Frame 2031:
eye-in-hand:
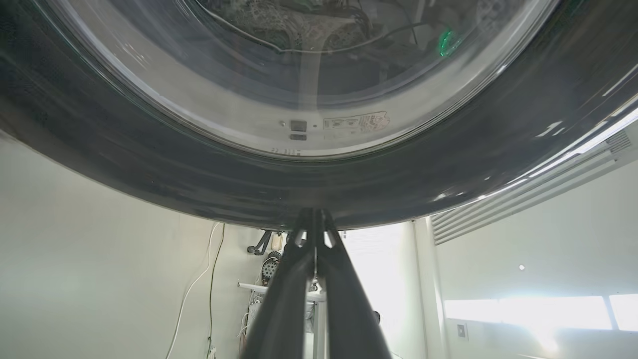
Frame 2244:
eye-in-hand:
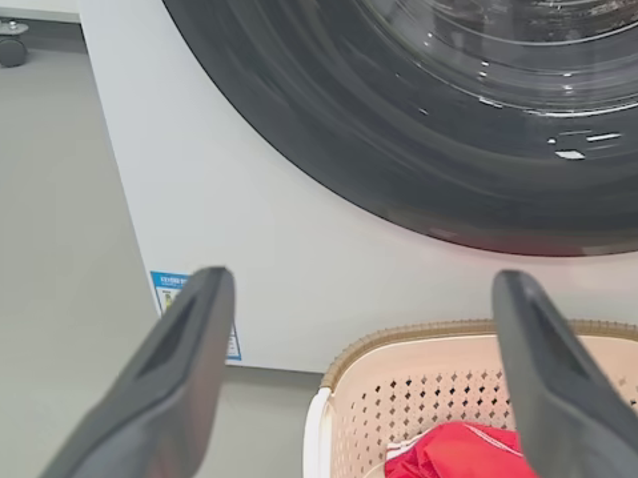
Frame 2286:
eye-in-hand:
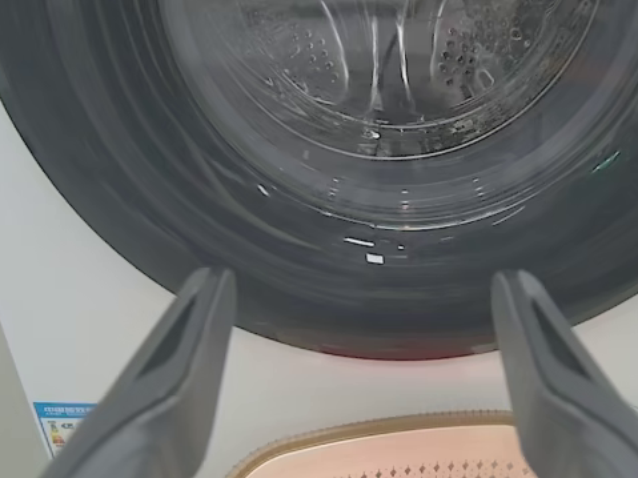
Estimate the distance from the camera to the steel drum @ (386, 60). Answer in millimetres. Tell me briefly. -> 418 millimeters or so.
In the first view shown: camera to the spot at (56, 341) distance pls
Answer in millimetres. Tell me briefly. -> It's 451 millimeters away.
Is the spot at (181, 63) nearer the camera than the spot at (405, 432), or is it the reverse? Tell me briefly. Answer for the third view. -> The spot at (181, 63) is in front.
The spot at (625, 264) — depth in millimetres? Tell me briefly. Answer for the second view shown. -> About 456 millimeters from the camera.
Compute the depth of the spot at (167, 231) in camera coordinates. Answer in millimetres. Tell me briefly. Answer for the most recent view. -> It's 414 millimeters away.
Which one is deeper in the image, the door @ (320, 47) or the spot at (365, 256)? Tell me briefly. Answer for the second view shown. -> The spot at (365, 256) is deeper.
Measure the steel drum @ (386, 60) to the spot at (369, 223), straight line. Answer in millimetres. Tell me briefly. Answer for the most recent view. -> The distance is about 108 millimeters.
